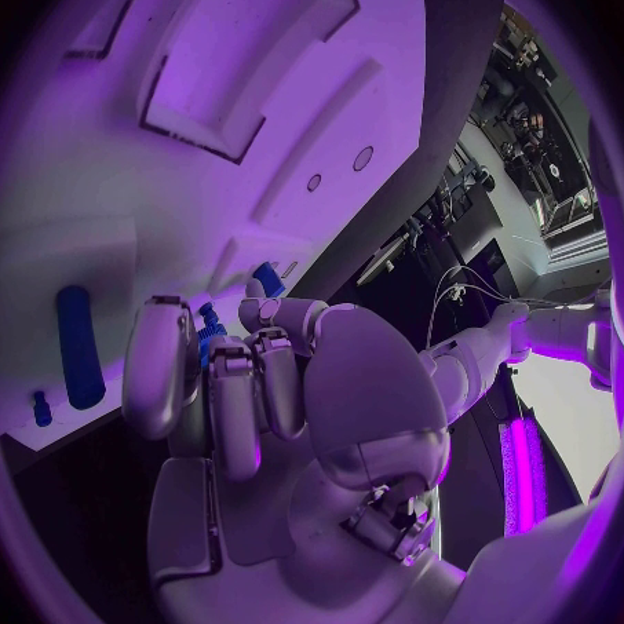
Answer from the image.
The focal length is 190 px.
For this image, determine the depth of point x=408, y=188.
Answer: ~30.6 cm
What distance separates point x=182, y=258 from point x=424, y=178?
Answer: ~44.4 cm
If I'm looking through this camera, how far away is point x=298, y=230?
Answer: ~16.1 cm
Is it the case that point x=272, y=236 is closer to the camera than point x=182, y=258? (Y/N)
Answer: N
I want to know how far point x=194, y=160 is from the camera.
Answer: ~6.1 cm
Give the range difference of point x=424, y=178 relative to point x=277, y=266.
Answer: ~13.5 cm
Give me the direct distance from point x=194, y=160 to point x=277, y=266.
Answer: ~12.6 cm
